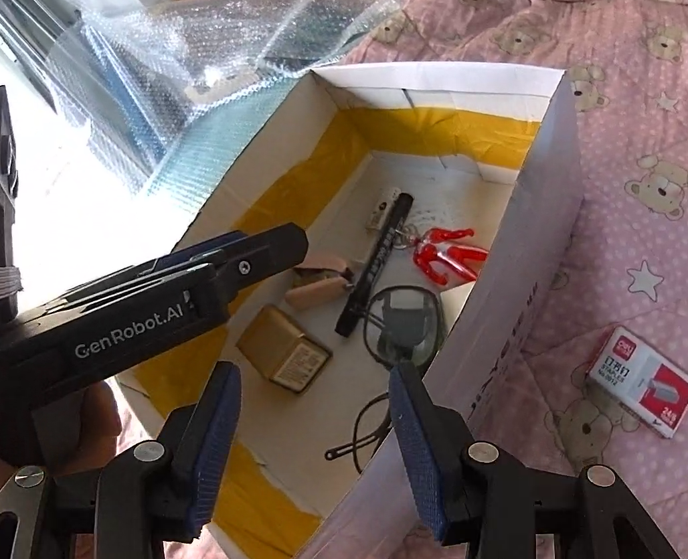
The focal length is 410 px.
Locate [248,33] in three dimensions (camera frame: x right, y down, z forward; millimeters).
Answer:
(-158, -427, 608)

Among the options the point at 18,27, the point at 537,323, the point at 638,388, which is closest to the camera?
the point at 638,388

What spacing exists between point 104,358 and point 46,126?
1052mm

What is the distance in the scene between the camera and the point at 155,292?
11.2 cm

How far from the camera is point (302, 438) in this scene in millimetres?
303

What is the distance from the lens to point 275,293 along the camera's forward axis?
37.5 centimetres

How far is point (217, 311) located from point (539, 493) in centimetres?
10.2

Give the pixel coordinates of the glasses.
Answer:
(399, 325)

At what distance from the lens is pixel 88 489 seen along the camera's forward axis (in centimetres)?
6.6

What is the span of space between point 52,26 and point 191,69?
0.445 meters

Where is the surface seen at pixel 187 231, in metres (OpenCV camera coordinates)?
(-0.118, -0.036, 0.296)

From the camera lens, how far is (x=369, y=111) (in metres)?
0.337

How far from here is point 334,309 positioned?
34.4 centimetres

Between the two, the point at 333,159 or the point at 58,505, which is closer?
the point at 58,505

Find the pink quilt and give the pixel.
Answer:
(684,43)

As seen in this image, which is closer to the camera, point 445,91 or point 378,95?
point 445,91

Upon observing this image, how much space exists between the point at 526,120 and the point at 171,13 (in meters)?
0.705

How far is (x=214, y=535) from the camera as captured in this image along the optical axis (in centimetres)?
16.2

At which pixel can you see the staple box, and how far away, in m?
(640, 381), 0.189 m

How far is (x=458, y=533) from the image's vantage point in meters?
0.067
